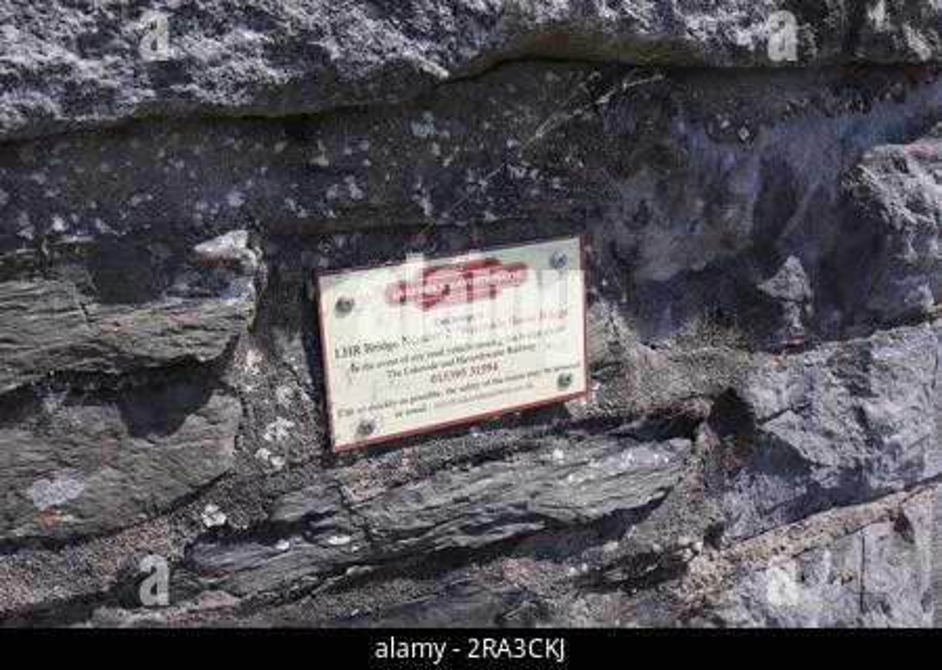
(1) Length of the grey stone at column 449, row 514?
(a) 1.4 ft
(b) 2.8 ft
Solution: (a) 1.4 ft
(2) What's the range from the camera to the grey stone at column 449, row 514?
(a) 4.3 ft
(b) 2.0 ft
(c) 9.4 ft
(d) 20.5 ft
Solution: (a) 4.3 ft
